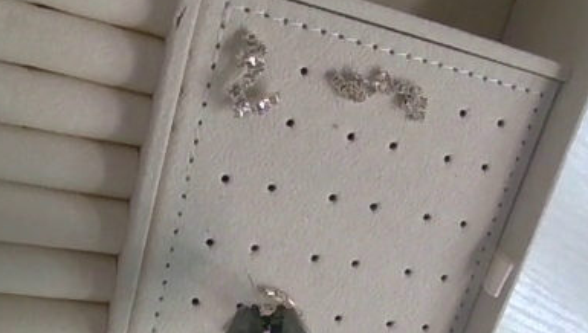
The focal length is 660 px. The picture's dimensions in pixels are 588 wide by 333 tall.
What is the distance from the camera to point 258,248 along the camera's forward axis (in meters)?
0.164

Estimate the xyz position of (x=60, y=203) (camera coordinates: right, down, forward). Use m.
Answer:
(-0.055, 0.009, 0.152)

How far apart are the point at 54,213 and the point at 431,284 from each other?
10.2cm

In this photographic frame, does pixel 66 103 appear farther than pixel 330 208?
No

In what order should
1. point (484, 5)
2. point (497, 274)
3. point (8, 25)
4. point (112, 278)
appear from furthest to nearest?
point (484, 5) → point (497, 274) → point (112, 278) → point (8, 25)

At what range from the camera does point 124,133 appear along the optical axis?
152 millimetres

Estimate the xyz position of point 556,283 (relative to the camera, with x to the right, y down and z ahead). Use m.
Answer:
(0.121, 0.054, 0.302)

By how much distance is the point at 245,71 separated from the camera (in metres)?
0.149

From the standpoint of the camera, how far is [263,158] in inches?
6.20

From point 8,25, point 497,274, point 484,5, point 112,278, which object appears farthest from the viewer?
point 484,5

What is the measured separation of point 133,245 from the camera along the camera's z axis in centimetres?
15.1

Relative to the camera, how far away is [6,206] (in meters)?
0.148

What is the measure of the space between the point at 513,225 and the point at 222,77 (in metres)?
0.091

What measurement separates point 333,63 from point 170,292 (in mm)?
68

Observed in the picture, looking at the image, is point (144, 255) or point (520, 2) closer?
point (144, 255)

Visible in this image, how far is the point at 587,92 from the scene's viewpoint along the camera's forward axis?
170mm

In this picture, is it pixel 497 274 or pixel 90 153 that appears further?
pixel 497 274

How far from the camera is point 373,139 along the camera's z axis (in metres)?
0.165

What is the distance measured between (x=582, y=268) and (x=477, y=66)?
177 mm

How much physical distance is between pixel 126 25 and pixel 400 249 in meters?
0.090

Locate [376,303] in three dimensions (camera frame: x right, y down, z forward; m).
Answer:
(0.023, 0.038, 0.179)

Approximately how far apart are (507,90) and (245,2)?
7.2 centimetres

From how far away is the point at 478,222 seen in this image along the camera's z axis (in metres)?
0.182
